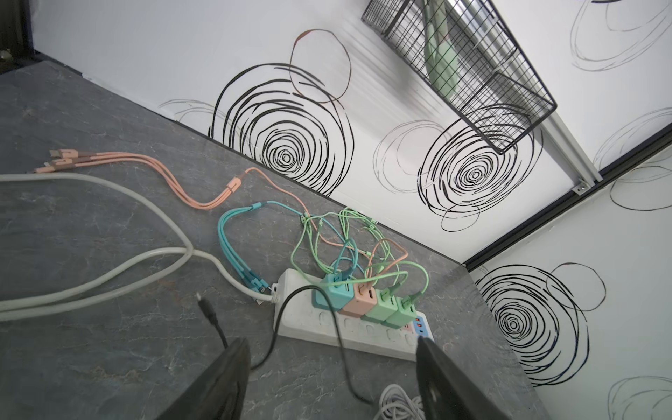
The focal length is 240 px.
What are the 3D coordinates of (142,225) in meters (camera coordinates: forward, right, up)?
(0.285, -0.232, -0.014)

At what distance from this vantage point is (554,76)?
1.607 ft

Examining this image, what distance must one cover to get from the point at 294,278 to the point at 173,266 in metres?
0.144

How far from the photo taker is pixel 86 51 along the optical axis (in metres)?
0.391

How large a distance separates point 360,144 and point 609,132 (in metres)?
0.631

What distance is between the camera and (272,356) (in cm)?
27.9

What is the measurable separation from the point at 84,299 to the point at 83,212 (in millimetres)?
107

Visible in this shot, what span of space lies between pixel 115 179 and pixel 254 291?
0.738ft

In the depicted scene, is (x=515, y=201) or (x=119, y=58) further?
(x=515, y=201)

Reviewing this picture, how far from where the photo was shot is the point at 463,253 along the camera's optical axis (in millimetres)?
848

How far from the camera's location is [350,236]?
21.04 inches

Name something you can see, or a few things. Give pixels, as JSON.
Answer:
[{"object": "thin black cable", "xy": [338, 334]}]

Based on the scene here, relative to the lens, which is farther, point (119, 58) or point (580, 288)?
point (580, 288)

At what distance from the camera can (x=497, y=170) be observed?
0.640m

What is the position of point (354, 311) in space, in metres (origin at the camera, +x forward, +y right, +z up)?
(0.336, 0.030, -0.131)

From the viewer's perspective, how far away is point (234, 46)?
0.418m

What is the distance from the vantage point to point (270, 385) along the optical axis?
0.849 ft

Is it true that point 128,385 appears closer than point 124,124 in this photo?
Yes
